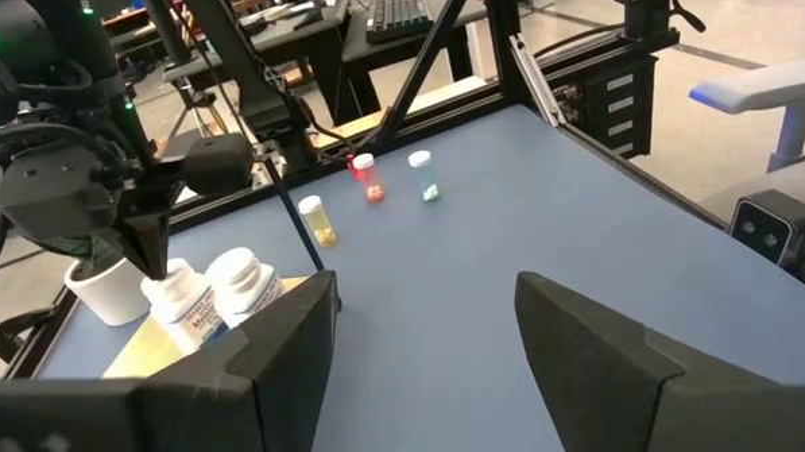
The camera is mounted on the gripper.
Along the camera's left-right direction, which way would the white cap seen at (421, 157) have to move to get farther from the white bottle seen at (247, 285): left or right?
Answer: right
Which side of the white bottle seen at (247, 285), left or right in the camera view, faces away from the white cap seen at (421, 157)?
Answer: left
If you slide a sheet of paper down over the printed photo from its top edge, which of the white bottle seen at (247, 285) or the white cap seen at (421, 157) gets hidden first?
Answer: the white cap
